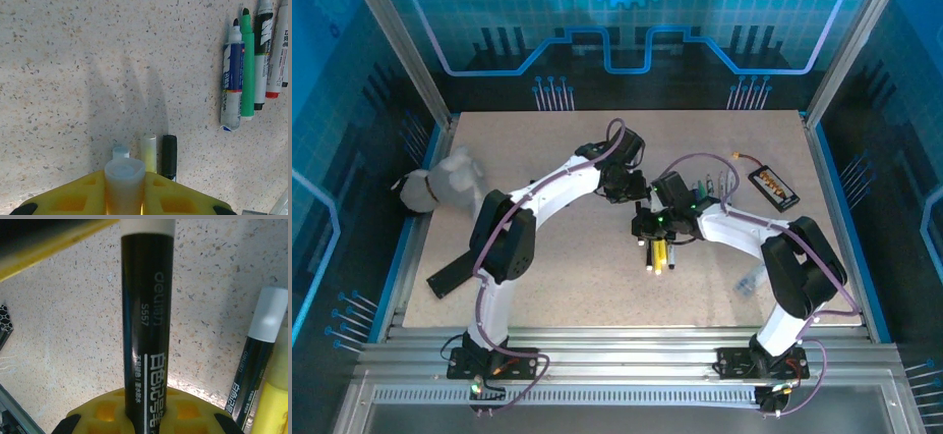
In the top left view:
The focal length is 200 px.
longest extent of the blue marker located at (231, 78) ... 11.8 centimetres.
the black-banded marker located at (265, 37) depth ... 22.4 centimetres.
